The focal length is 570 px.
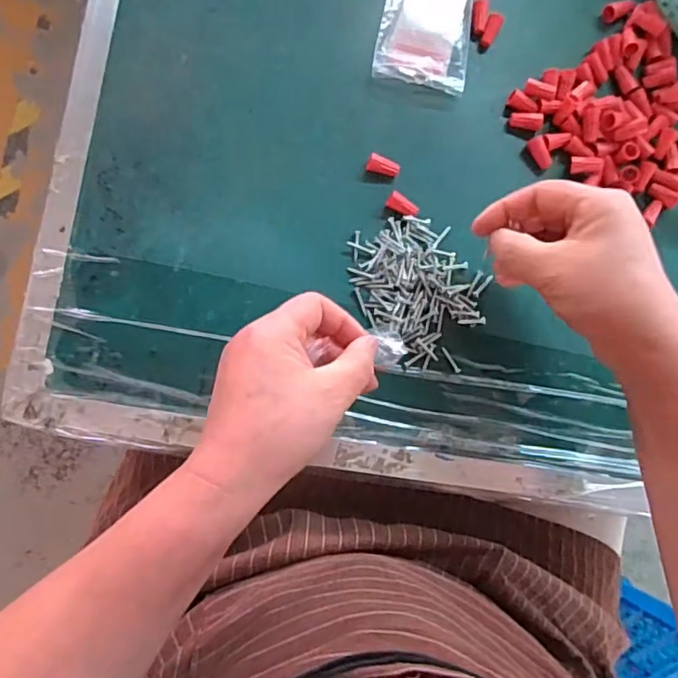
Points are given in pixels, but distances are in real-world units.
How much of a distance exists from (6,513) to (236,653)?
95.7cm

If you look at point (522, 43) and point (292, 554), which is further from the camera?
point (522, 43)

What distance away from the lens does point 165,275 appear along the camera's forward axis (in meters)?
0.388

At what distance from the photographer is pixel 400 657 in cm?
28.1

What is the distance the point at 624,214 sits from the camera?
296mm

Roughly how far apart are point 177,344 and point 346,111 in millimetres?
203

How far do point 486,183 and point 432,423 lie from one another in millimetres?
178

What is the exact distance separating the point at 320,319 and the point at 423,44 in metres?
0.231

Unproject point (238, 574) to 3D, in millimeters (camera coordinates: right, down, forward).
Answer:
(-65, 154, 372)

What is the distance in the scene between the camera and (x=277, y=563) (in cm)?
37.3

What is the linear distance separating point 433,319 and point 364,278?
0.183 ft

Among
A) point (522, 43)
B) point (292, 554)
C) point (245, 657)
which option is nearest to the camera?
point (245, 657)

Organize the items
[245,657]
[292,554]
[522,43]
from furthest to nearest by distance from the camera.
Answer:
[522,43] > [292,554] > [245,657]

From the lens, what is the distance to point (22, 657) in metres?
0.245

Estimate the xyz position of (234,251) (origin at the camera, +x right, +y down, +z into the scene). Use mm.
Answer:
(-72, -60, 395)

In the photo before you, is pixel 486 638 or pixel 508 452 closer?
pixel 486 638

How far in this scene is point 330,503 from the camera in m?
0.454

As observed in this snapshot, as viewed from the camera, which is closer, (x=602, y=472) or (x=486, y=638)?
(x=486, y=638)

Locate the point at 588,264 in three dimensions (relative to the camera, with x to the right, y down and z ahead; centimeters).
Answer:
(12.8, -3.8, 29.1)

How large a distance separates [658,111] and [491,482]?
0.301 metres

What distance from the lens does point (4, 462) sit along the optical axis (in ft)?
3.536

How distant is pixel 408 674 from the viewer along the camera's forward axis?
0.277m

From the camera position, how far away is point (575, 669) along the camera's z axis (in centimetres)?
42.1
